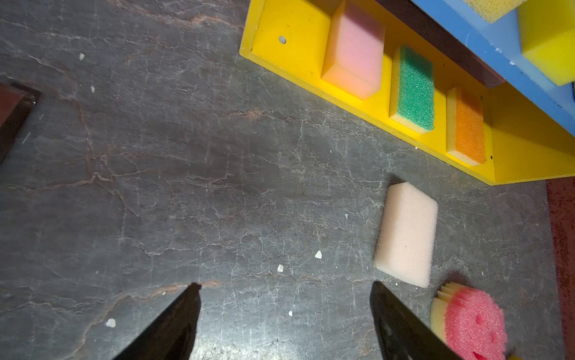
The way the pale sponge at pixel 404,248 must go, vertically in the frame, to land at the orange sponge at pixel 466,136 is up.
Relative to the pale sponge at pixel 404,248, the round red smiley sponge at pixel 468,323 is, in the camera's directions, 8.6 centimetres right, 9.2 centimetres down and 0.7 centimetres forward.
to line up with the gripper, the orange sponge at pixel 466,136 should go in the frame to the left.
